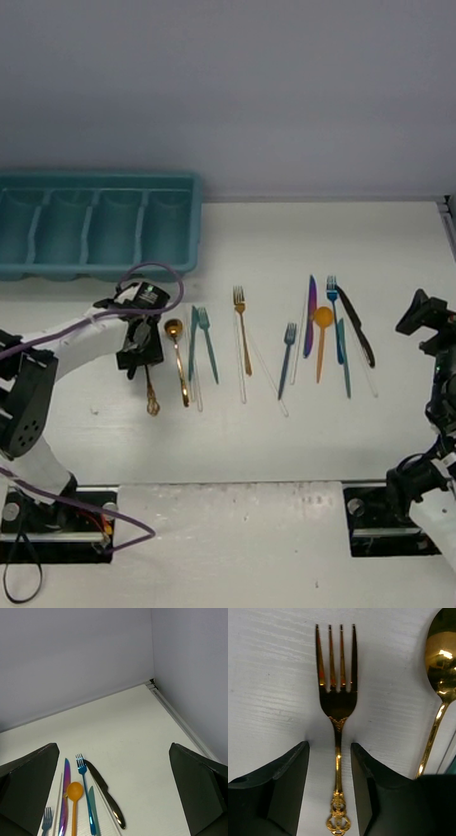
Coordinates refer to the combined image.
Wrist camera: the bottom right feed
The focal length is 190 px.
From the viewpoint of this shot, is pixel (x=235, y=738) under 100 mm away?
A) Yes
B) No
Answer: B)
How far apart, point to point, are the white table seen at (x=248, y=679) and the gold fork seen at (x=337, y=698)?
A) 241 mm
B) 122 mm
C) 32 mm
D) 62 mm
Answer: D)
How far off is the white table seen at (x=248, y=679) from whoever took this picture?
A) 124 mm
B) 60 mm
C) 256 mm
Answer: A)
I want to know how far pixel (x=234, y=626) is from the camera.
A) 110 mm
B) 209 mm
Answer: A)
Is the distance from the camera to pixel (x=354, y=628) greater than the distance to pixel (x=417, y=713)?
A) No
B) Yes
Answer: A)
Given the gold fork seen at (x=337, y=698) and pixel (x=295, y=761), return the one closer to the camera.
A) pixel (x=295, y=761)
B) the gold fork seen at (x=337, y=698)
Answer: A)
